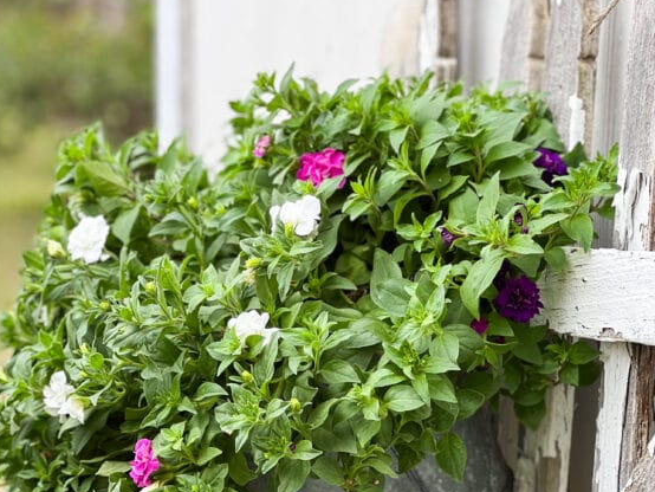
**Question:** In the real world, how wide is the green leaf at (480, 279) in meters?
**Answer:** 0.02 m.

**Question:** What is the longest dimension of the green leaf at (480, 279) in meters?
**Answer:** 0.05 m.

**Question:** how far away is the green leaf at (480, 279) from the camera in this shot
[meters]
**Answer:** 1.35 m.

